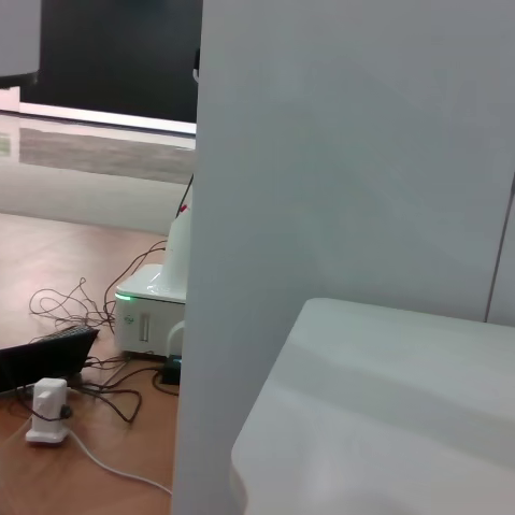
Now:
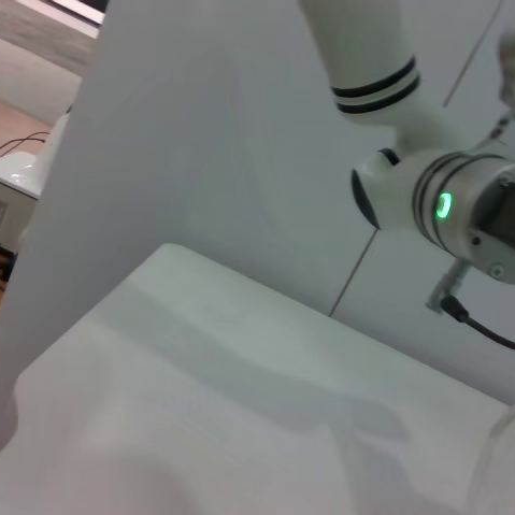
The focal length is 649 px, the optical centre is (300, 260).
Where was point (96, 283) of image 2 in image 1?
[257, 356]
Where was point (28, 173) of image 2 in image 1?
[159, 281]
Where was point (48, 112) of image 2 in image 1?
[159, 223]
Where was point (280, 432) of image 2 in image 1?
[484, 446]
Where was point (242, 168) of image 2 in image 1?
[357, 208]
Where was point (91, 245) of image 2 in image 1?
[243, 323]
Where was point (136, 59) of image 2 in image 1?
[234, 144]
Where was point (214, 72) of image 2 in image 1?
[306, 131]
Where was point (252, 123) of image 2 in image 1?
[354, 164]
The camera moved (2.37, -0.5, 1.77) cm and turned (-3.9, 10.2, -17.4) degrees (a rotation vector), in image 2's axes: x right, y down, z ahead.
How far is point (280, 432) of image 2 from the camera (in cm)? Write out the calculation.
Same point in image 1: (484, 446)
Lens distortion: small
Without the rotation = (484, 446) rotated by (3.9, -10.2, 17.4) degrees = (309, 423)
Disparity in x = 309 − 280 = 29 px
Pixels from centre = 309 − 300 = 9 px
Depth = (focal length × move right − pixels from centre × move ahead) ÷ disparity = (649 × 2.37 − 9 × 1.77) ÷ 29 = (1538.13 − 15.93) ÷ 29 = 1522.2 ÷ 29 = 52.5 cm
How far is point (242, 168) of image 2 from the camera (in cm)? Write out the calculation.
Same point in image 1: (357, 208)
Lens distortion: small
Without the rotation = (357, 208) rotated by (3.9, -10.2, 17.4) degrees = (263, 166)
Disparity in x = 263 − 242 = 21 px
Pixels from centre = 263 − 300 = -37 px
Depth = (focal length × move right − pixels from centre × move ahead) ÷ disparity = (649 × 2.37 − (-37) × 1.77) ÷ 21 = (1538.13 − (-65.49)) ÷ 21 = 1603.62 ÷ 21 = 76.4 cm
